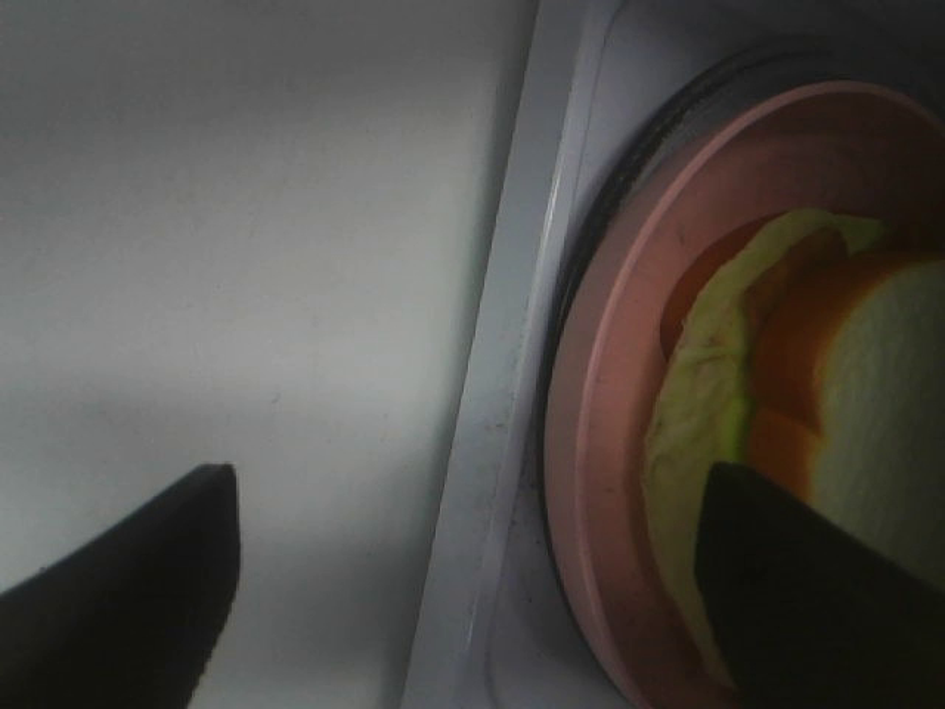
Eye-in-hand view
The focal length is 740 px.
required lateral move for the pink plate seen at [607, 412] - right
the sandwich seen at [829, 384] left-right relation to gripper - right
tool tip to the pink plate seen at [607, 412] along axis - 9.6 centimeters
